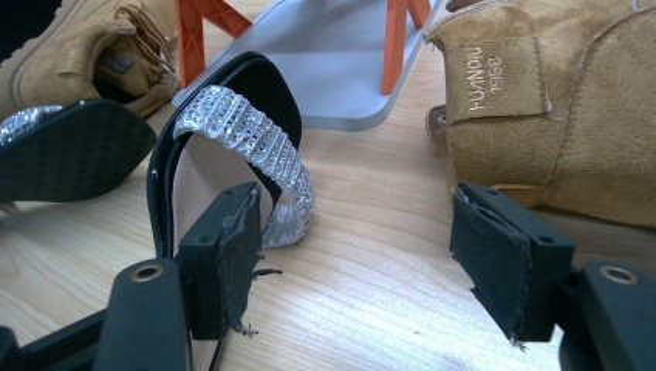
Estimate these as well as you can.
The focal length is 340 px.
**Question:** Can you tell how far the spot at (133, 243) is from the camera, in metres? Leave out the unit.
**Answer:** 0.250

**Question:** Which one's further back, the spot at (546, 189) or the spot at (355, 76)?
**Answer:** spot at (355, 76)

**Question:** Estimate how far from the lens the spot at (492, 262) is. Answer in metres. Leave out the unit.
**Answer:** 0.080

